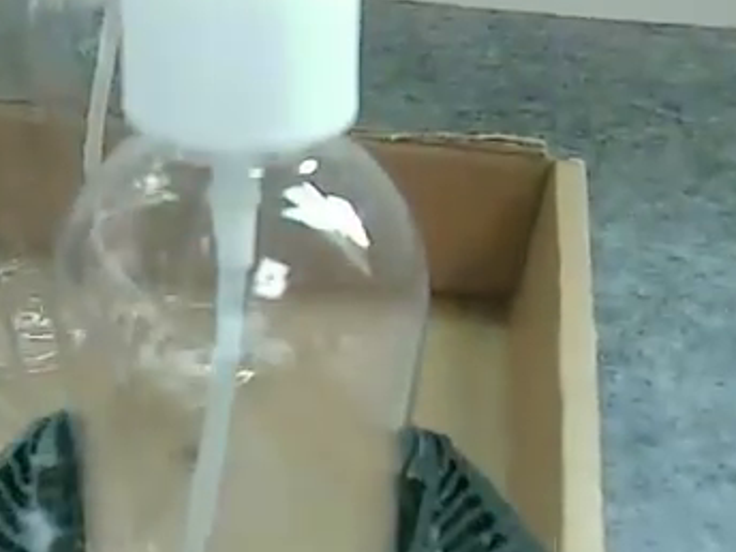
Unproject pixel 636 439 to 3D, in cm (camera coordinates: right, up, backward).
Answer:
(5.3, -3.3, -19.9)

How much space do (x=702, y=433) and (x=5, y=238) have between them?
0.161m

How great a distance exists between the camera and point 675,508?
0.188 m

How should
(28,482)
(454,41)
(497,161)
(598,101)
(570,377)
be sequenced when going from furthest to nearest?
1. (454,41)
2. (598,101)
3. (497,161)
4. (570,377)
5. (28,482)

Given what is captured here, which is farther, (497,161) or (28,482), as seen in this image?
(497,161)

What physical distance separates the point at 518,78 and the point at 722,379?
0.417ft

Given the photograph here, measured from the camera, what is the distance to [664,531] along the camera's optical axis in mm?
184

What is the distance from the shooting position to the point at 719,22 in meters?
0.337

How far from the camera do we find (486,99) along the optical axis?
0.296 m

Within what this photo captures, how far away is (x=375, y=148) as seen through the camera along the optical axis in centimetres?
20.6

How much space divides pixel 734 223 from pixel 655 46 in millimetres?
91

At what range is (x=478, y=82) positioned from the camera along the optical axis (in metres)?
0.303

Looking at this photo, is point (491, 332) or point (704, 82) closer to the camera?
point (491, 332)

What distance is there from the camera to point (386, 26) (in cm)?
32.9

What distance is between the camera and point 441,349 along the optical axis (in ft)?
0.696

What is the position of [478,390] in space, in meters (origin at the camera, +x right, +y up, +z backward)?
(0.023, -0.024, -0.204)

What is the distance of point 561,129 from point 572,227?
10.8 centimetres

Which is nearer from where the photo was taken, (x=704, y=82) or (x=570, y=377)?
(x=570, y=377)

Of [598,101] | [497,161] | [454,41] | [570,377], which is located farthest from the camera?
[454,41]

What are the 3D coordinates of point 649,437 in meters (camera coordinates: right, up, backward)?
(0.056, -0.032, -0.200)

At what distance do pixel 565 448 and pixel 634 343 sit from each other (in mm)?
84

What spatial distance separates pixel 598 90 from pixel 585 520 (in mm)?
193

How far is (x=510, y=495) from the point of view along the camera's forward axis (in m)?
0.180
